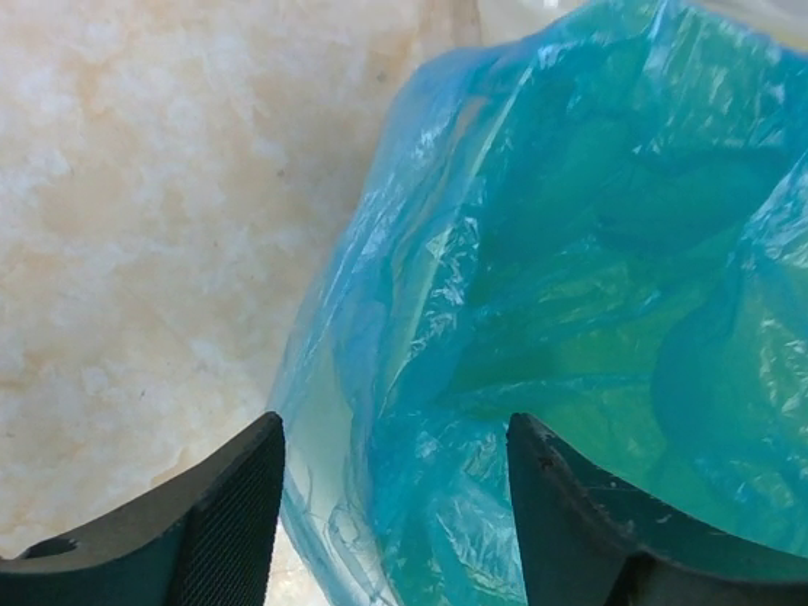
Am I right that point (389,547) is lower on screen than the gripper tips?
yes
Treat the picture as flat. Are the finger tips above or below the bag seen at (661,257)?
below
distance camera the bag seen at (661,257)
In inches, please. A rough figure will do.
~12 in
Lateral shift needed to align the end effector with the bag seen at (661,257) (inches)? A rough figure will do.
5 in to the right
